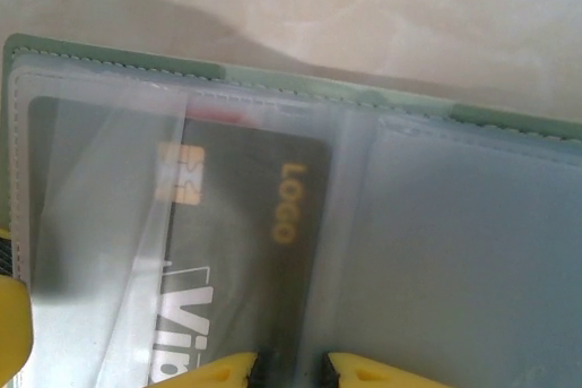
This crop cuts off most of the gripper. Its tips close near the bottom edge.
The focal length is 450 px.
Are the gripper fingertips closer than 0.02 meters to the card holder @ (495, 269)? no
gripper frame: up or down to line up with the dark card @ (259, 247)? The gripper should go up.
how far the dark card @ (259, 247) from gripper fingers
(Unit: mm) Looks like 28 millimeters.
